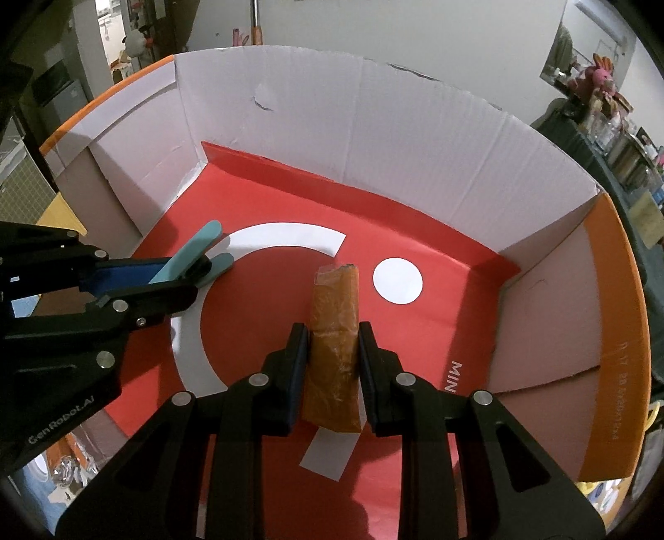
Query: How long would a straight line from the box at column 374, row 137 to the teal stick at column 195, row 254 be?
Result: approx 112 mm
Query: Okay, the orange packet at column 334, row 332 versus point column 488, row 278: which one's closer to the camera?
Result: Should be the orange packet at column 334, row 332.
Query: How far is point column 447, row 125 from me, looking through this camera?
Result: It's 100 mm away.
